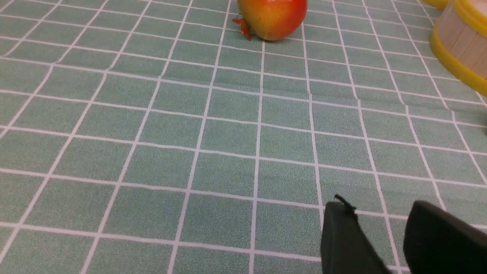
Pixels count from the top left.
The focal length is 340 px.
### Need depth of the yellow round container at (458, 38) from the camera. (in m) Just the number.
0.397

